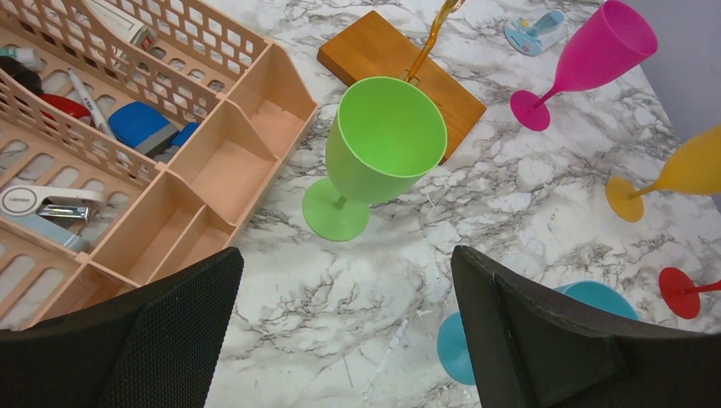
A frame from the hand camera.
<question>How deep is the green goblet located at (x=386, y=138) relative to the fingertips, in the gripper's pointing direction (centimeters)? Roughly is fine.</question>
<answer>I'd say 17 cm.</answer>
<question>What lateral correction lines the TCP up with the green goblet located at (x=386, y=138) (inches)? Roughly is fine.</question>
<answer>It's 1 in to the right.</answer>
